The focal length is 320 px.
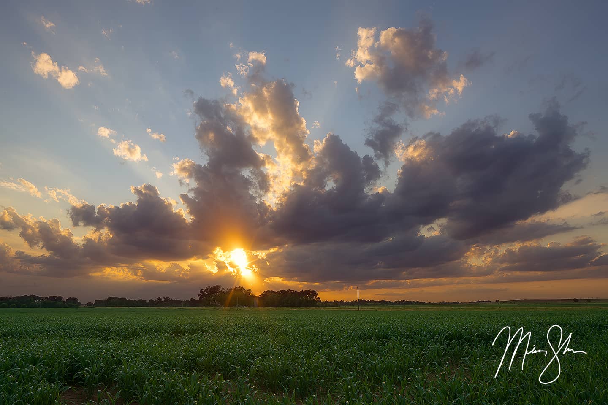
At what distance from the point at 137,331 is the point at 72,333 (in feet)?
16.6

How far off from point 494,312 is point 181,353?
67.0 metres

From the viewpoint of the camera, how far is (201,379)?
11.5 m

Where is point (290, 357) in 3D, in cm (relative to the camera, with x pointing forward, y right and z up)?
(1327, -57, -645)

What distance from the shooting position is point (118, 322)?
115 feet

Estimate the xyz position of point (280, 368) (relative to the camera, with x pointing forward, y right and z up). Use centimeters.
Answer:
(1154, -83, -599)

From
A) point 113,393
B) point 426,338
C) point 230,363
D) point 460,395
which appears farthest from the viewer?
point 426,338

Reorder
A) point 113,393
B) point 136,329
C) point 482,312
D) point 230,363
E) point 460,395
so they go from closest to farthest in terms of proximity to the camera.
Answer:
1. point 460,395
2. point 113,393
3. point 230,363
4. point 136,329
5. point 482,312

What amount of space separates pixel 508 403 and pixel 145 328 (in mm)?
29130

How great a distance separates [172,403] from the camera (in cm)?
845

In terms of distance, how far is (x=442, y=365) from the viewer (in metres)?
13.5

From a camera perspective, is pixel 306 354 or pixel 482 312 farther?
pixel 482 312

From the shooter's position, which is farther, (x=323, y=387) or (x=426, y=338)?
(x=426, y=338)

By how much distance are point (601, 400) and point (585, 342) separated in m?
11.1

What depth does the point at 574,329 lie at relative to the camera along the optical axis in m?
20.9

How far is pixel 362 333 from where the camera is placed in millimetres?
19609

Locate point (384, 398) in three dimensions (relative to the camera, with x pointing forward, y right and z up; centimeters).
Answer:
(844, 212, -517)

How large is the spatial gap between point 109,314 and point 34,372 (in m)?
70.2

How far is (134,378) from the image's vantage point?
10125 mm

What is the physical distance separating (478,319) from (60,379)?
41.5 meters

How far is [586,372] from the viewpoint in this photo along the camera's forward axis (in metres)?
9.30

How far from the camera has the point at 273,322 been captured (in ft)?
115
